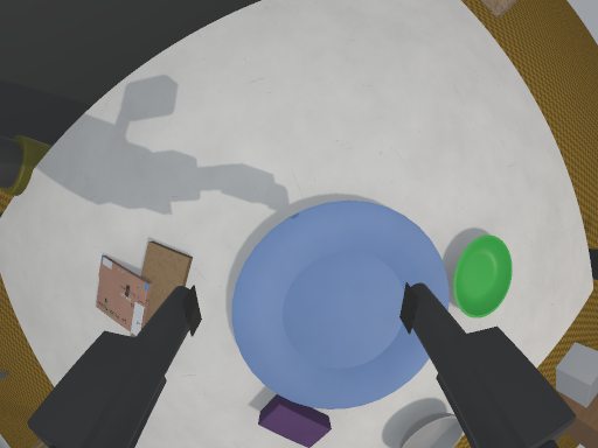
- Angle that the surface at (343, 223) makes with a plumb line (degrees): 76°
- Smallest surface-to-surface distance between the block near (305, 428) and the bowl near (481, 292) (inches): 7.2 inches
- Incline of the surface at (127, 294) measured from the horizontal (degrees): 10°
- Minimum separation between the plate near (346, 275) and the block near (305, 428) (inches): 0.2 inches
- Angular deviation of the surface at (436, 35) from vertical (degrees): 90°
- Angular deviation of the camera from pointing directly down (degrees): 2°
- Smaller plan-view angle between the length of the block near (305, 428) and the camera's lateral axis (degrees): 37°
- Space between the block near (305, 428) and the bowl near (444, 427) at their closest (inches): 3.7 inches
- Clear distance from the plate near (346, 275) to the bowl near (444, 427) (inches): 2.6 inches
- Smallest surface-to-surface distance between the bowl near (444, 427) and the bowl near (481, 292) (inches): 4.8 inches
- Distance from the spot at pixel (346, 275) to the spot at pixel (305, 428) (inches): 6.7 inches
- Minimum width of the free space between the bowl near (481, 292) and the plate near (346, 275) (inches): 0.2 inches
